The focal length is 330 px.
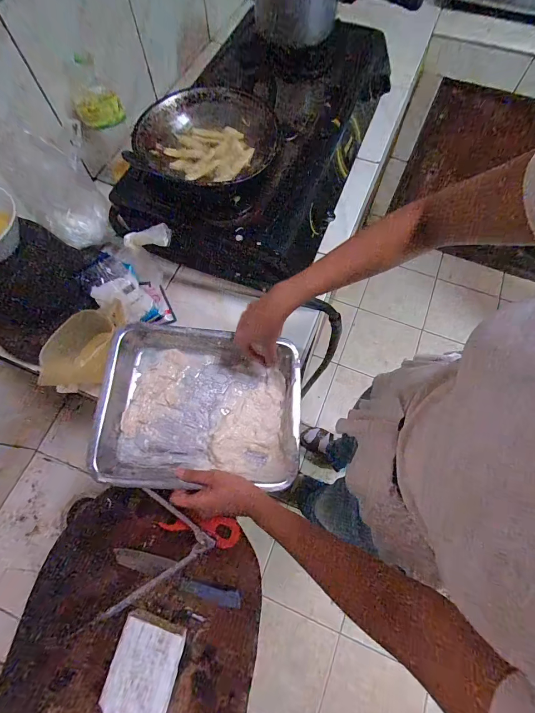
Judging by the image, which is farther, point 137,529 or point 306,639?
point 306,639

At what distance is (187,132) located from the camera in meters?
0.578

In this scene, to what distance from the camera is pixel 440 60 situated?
3.256 feet

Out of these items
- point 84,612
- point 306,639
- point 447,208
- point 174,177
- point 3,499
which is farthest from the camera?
point 306,639

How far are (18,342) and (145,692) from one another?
1.795 ft

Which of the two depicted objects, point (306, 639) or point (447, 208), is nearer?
point (447, 208)

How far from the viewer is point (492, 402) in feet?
0.695

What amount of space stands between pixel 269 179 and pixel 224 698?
753 mm

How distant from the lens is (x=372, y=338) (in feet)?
4.761

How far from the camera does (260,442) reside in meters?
0.527

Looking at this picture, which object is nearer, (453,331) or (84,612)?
(84,612)

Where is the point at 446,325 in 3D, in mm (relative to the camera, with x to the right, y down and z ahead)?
(778, -136, 1428)

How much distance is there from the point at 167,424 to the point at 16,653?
336 mm

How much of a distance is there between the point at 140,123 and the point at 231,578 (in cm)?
71.8

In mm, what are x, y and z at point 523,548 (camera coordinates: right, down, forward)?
(132, 99, 170)

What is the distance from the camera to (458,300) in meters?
1.411

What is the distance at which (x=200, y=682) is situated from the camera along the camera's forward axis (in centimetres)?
41.2

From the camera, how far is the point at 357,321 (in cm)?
147.4

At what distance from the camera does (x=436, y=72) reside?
1017 millimetres

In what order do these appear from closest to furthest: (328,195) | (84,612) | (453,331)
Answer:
(84,612), (328,195), (453,331)

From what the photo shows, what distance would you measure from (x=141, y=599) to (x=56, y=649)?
122 mm

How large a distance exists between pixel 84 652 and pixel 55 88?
883 mm

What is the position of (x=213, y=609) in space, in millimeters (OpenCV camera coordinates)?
(-72, 339, 441)
